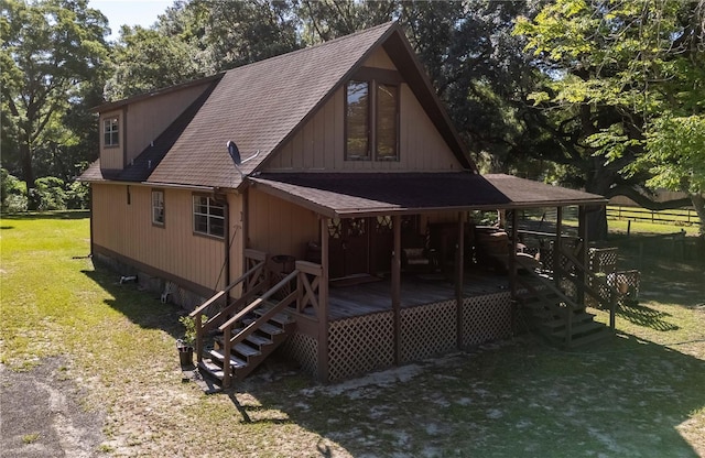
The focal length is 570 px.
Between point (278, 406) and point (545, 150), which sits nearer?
point (278, 406)

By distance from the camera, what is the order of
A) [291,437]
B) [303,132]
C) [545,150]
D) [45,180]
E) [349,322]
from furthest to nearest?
[45,180] > [545,150] > [303,132] > [349,322] > [291,437]

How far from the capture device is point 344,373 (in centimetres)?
945

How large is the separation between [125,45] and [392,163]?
4773 cm

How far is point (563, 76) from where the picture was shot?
23.0m

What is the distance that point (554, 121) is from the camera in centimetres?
2656

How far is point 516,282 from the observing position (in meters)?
12.2

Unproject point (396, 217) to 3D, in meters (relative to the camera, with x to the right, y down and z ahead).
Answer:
(0.75, -0.20, 9.74)

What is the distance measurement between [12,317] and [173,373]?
18.4 ft

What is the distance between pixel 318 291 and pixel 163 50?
27.5 meters

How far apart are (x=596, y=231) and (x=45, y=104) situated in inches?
1722

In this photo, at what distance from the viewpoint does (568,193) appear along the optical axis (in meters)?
13.3

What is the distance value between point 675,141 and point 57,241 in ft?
78.0

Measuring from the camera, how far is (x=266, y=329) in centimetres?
987

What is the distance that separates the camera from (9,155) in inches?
1650

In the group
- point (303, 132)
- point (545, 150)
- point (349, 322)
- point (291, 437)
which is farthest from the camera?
point (545, 150)

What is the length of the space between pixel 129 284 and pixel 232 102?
6.12 m

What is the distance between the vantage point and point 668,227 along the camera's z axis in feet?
109

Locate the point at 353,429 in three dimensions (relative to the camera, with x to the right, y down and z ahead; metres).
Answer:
(0.01, 2.64, 7.42)

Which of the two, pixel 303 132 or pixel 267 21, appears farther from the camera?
pixel 267 21

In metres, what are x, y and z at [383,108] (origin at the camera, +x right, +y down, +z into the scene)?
(0.70, -2.70, 12.65)

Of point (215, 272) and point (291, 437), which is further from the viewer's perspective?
point (215, 272)

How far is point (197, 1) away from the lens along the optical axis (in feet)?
111
